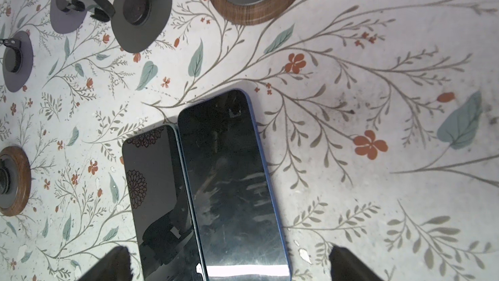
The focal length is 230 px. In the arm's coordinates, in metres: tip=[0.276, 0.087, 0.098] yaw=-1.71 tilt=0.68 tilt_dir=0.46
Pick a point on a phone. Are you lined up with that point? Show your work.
Phone: pixel (155, 175)
Where the gripper would land if it went straight down: (277, 214)
Offset right in the image: about -0.116 m
Offset up in the image: about 0.023 m
Image right, in the arm's axes = (cos(yaw), sin(yaw)) = (cos(-1.71), sin(-1.71)) = (-0.139, -0.990)
Image up, in the arm's axes = (-sin(yaw), cos(yaw)) = (0.990, -0.139)
Move = offset right * image right + offset up * image up = -0.116 * (-0.139, -0.990) + 0.023 * (0.990, -0.139) = (0.039, 0.112) m
Goal = tip + move = (0.276, 0.087) + (0.039, 0.112) = (0.315, 0.199) m
Distance to move = sqrt(0.039^2 + 0.112^2) = 0.119 m
Lined up (within 0.02 m)? 0.119 >= 0.02, so no
